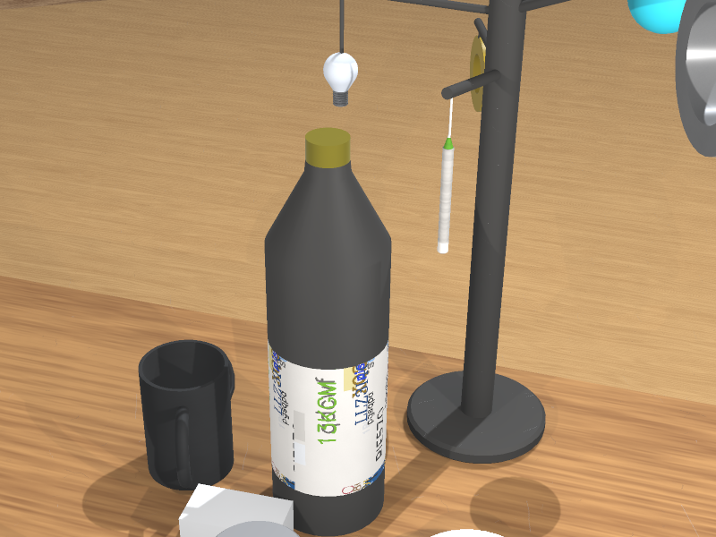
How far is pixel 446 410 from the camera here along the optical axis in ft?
3.272

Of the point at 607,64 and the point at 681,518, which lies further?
the point at 607,64

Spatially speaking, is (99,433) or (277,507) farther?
(99,433)

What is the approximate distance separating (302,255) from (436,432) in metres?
0.270

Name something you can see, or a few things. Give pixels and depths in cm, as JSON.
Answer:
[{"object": "bottle", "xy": [328, 344], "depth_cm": 79.4}, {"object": "mug", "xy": [187, 413], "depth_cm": 87.6}]

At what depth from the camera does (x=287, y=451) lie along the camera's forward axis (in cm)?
85.5

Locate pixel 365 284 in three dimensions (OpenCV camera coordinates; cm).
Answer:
(0.5, 1.1, 77.9)

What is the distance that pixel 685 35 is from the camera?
2.472ft

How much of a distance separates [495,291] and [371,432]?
0.162 meters

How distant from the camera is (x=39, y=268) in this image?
97.78 inches

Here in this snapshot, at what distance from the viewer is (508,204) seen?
893 mm

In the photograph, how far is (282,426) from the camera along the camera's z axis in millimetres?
848

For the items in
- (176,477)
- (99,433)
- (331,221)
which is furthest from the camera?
(99,433)

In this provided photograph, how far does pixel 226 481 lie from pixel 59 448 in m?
0.149

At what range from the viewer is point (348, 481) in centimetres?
85.9

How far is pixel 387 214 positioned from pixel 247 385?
169.1 cm

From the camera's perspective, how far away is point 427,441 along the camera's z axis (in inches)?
38.11

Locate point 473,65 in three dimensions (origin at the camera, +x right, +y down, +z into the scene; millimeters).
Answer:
(94, -166, 951)
